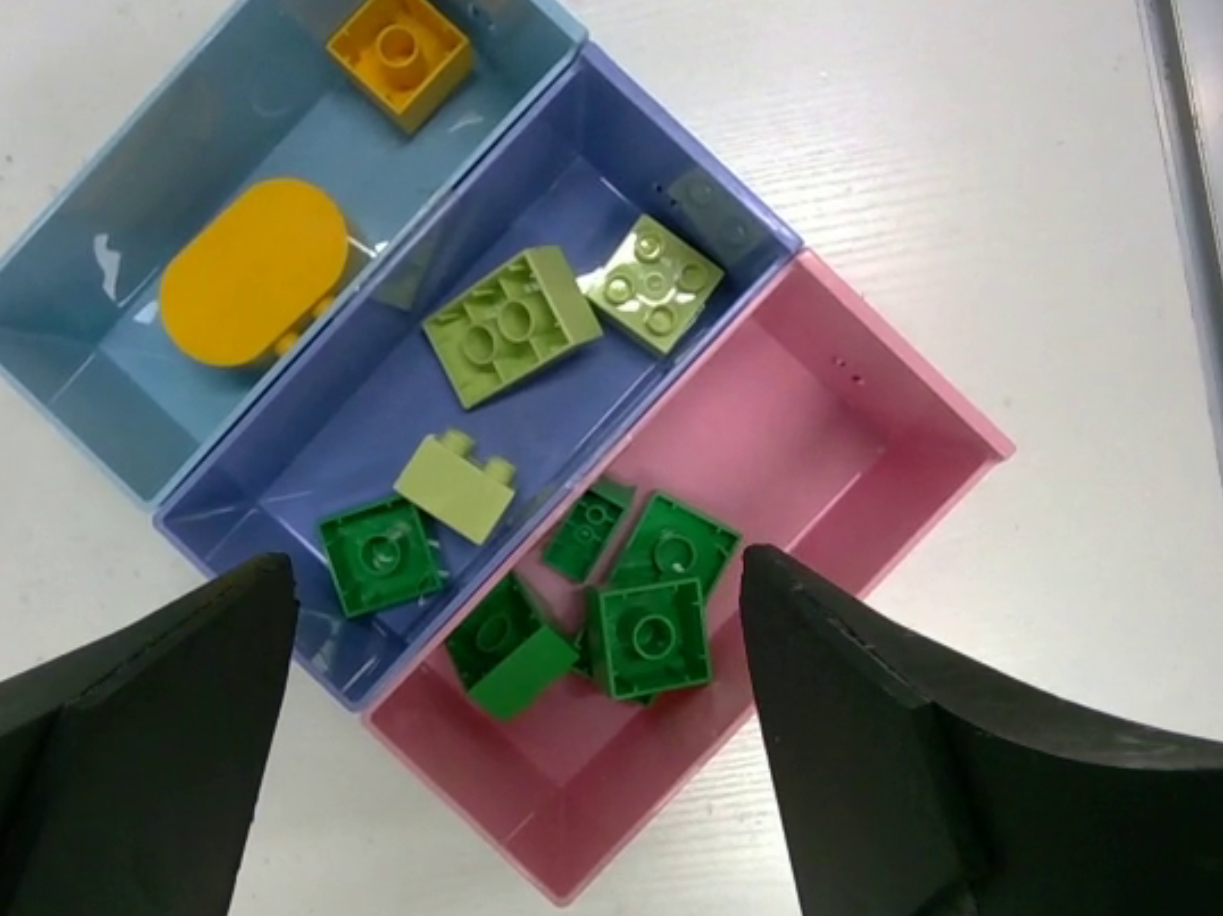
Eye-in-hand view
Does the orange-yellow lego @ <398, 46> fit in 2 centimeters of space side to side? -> No
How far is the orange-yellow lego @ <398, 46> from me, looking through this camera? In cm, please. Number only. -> 28.0
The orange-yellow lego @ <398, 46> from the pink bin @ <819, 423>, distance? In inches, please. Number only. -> 7.1
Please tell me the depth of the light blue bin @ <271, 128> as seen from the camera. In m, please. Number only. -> 0.283
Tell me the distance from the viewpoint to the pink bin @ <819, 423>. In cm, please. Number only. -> 29.5
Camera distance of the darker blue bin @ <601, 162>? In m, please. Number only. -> 0.284
